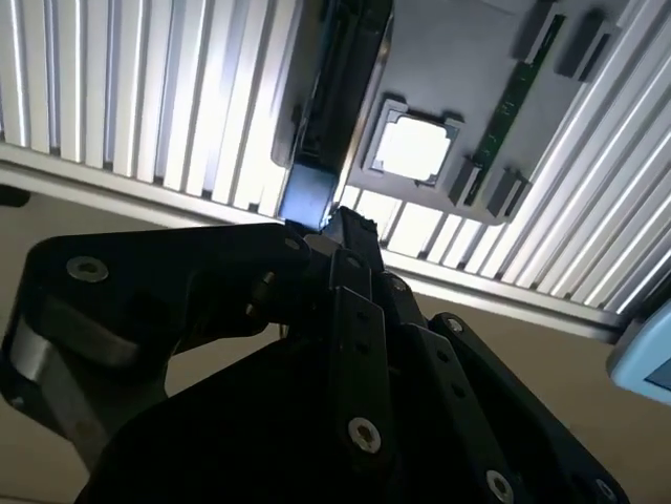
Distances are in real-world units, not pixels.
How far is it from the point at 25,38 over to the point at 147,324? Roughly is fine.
roughly 0.33 metres
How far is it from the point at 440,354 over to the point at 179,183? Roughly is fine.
roughly 0.30 metres
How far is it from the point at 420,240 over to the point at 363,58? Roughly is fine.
roughly 0.24 metres
